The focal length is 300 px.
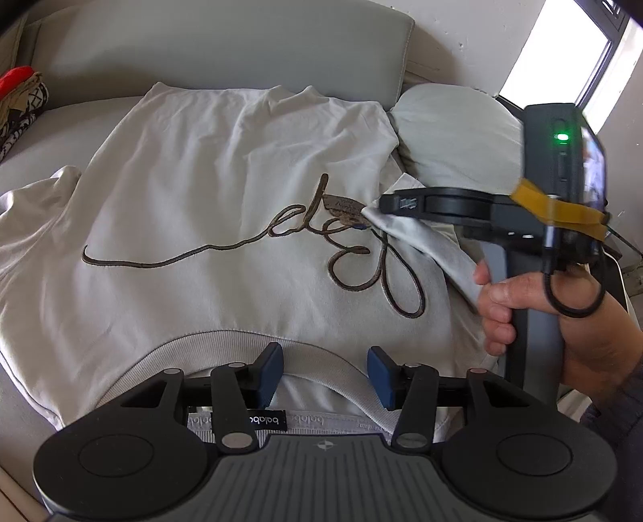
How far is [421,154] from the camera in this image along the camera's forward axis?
0.414 metres

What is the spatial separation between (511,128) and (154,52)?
686 millimetres

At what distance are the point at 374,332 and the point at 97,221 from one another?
24.1 centimetres

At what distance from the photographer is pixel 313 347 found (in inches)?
6.42

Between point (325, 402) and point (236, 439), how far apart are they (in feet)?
0.311

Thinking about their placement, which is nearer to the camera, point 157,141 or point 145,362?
point 145,362

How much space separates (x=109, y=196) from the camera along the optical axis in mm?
220

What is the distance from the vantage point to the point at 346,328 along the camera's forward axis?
7.25 inches

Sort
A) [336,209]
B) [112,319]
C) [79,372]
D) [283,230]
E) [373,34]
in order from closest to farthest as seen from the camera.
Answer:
1. [79,372]
2. [112,319]
3. [283,230]
4. [336,209]
5. [373,34]

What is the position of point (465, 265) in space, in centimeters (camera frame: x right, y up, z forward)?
(11.5, 1.5, 23.0)

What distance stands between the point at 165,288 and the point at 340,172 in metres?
0.235

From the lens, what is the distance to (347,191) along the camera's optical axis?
306mm

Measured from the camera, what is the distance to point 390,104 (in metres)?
0.519

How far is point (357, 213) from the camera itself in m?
0.281

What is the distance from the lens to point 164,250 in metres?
0.196

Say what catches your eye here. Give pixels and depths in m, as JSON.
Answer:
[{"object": "grey sofa", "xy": [225, 51], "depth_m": 0.409}, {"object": "paper tag", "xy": [341, 207], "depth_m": 0.281}]

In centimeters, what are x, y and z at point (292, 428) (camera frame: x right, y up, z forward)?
(-1.7, -7.2, 13.5)

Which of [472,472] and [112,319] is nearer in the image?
[472,472]
